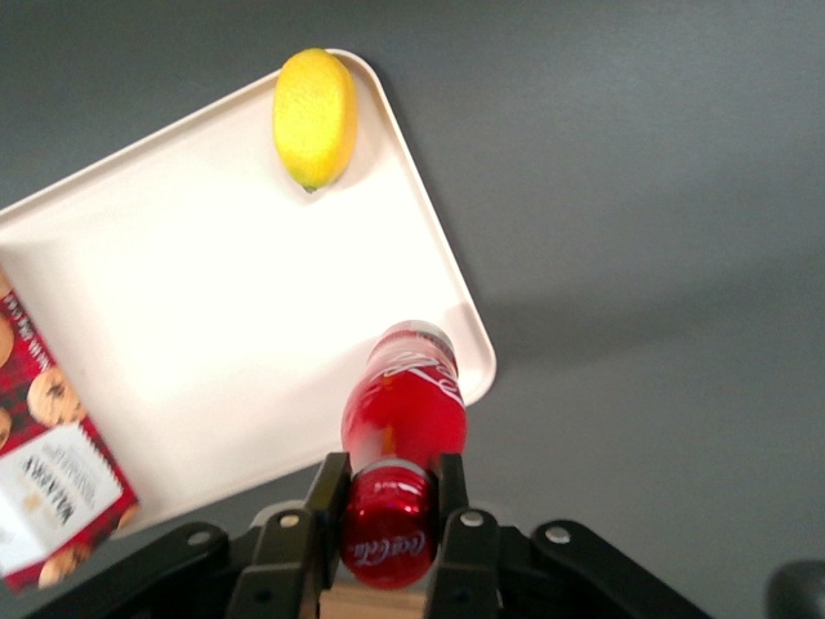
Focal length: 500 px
### To grasp the yellow lemon, what opening width is needed?
Around 5.1 centimetres.

### How much length does the yellow lemon have?
Around 8.2 centimetres.

### Which of the red coke bottle or the long dark-red cookie box is the shorter distance from the camera?
The red coke bottle.

### Tell me which of the cream-white tray and the yellow lemon sits nearer to the lens.
The yellow lemon.

